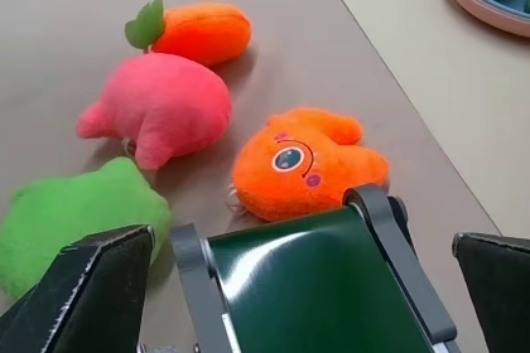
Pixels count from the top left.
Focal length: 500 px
What width must the gripper clear to close on the pink plush?
82 millimeters
How far is it from the toy at x=54, y=211 over to the pink plush at x=164, y=102?
98 millimeters
Where along the depth axis is the pink plush, counting from the camera?
323 millimeters
